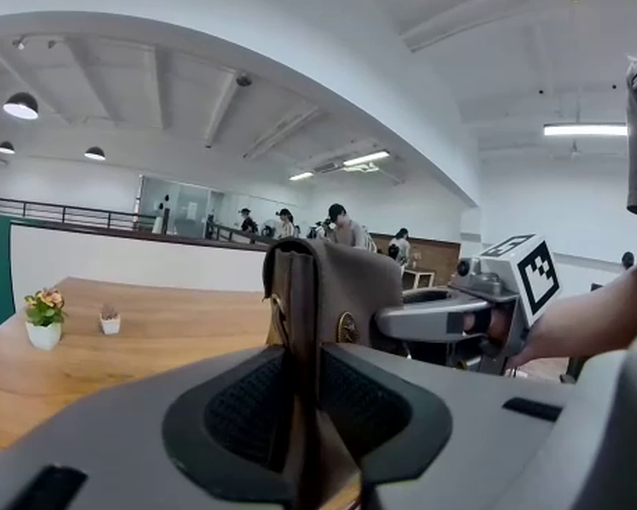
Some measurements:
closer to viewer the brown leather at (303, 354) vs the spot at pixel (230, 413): spot at pixel (230, 413)
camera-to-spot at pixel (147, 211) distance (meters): 4.57
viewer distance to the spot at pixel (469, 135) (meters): 2.93
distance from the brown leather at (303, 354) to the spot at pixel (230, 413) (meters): 0.05
